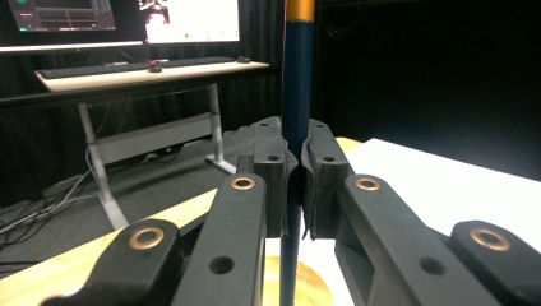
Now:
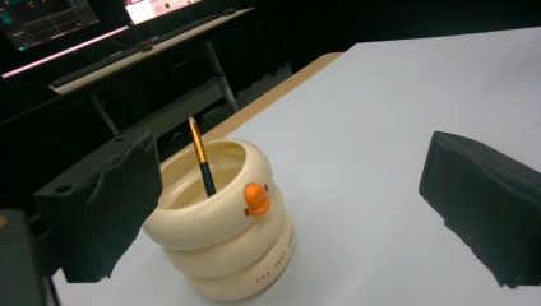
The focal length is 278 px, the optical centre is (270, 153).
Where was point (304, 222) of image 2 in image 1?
out of view
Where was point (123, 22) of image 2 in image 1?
[138, 37]
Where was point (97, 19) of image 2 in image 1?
[114, 27]
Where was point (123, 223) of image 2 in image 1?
on the gripper
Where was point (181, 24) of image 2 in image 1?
[194, 56]
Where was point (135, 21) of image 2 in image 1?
[151, 40]
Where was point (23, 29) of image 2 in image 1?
[33, 12]
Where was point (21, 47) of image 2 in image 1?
[22, 28]
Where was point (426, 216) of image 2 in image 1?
out of view
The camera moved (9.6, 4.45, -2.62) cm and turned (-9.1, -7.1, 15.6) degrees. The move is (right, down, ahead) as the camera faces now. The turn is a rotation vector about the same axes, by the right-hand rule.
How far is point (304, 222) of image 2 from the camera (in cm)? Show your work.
In image 1: out of view, so can't triangulate
Depth by eye ≈ 26.4 cm
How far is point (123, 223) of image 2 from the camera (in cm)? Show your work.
In image 1: it moves with the camera, so can't triangulate
Depth by eye ≈ 7.2 cm
